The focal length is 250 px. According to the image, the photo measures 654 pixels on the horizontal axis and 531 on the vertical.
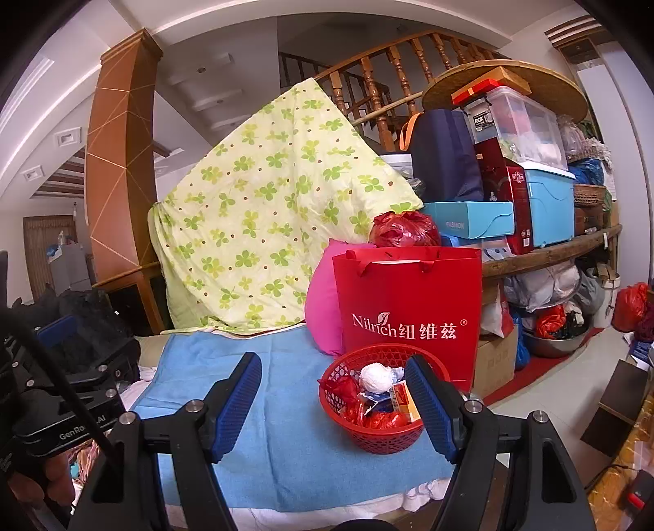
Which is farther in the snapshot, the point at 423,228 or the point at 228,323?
the point at 228,323

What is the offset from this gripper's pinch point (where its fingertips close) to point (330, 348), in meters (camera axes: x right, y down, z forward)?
(-0.003, 0.159, 0.669)

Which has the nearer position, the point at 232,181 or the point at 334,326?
the point at 334,326

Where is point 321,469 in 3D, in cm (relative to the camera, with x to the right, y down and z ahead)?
(-1.9, 34.8, 38.9)

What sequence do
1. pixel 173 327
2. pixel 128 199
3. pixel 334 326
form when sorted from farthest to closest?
pixel 173 327 → pixel 128 199 → pixel 334 326

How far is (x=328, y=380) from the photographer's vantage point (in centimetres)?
44.4

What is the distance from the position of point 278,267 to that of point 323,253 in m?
0.384

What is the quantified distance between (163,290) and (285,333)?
0.869 m

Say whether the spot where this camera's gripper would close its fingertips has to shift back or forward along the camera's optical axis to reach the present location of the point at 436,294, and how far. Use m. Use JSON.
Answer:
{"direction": "forward", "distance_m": 0.329}

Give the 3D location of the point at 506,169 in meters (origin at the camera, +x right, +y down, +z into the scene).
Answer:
(0.582, -0.395, 0.613)

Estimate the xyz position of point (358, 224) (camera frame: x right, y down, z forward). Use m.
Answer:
(0.102, -0.240, 0.932)

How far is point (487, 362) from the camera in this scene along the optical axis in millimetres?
874

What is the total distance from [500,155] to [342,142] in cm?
72.2

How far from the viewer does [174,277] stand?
49.23 inches

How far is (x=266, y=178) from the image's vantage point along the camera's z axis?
1.264 m

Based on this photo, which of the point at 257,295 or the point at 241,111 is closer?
the point at 257,295

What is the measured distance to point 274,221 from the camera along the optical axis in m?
1.305

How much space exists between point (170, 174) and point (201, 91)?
202.2 cm

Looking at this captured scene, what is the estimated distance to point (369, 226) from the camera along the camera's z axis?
84.0 cm

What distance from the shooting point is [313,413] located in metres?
0.544

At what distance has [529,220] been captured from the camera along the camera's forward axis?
2.196ft

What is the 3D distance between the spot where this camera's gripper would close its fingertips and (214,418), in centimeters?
6.9

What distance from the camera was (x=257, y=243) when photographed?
4.303 ft

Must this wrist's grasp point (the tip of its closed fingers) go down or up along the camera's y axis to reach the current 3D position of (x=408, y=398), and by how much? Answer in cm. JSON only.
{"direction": "down", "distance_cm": 15.5}

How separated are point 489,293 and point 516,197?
0.351 meters

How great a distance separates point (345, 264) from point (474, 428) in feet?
1.662

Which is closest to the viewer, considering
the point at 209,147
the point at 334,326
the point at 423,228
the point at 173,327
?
the point at 423,228
